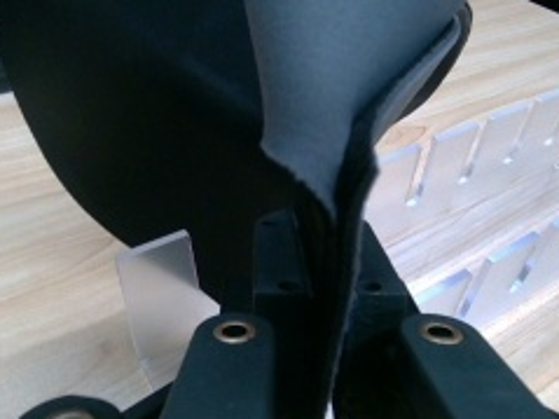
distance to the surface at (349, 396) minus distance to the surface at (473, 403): 2.4 cm
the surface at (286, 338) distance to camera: 8.2 cm
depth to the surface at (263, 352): 6.9 cm
